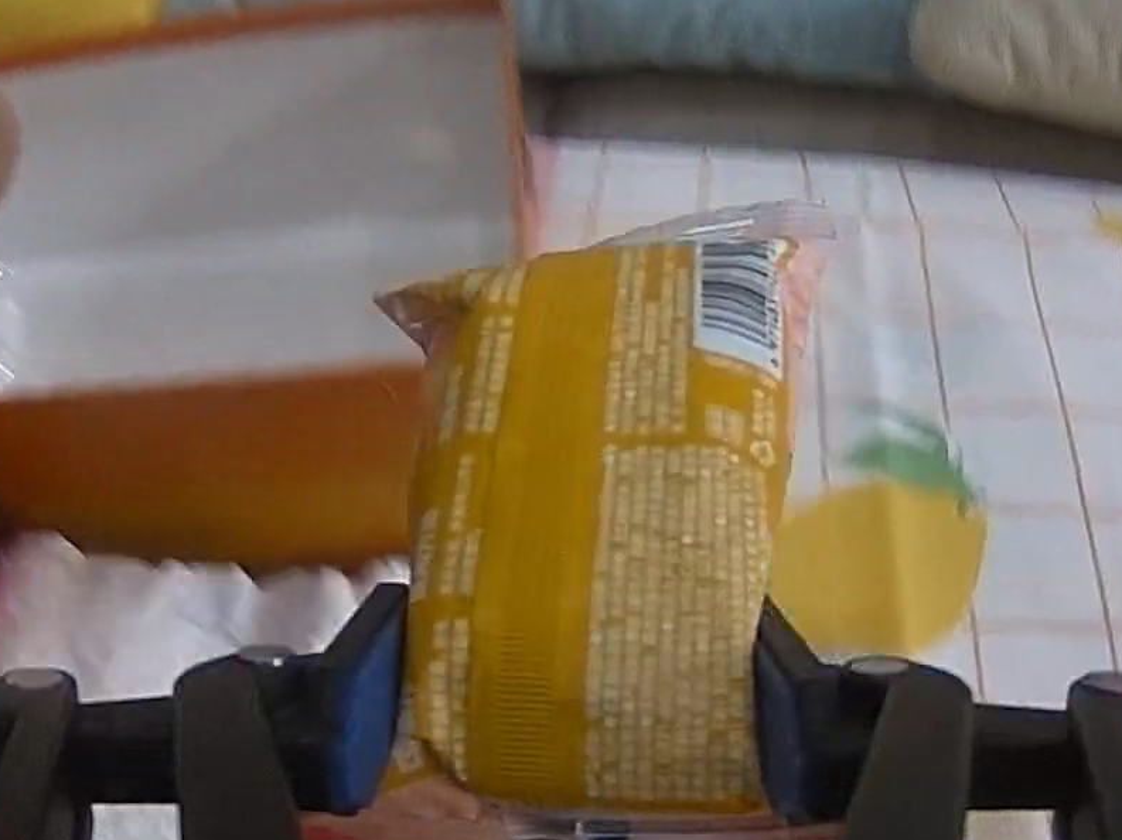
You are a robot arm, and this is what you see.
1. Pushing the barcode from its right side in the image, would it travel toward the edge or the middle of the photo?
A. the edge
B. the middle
B
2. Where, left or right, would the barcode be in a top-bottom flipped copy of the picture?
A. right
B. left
A
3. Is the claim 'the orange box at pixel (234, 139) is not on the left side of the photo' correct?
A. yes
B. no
B
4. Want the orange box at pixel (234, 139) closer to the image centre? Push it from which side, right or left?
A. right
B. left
B
